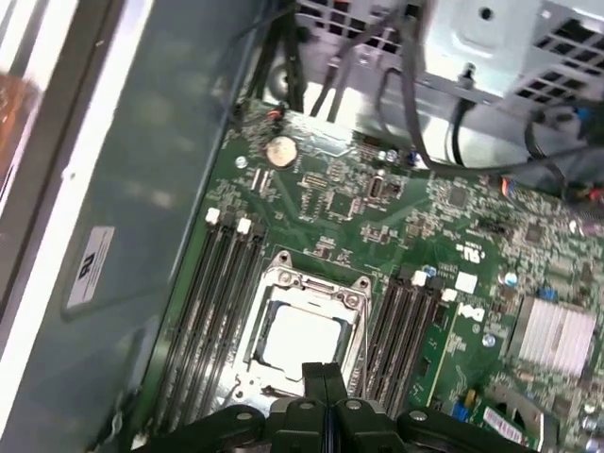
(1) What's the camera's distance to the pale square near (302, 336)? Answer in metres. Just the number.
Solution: 0.239
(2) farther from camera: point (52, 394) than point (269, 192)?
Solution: no
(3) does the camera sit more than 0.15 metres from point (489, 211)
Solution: yes
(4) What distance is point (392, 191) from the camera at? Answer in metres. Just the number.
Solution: 0.252
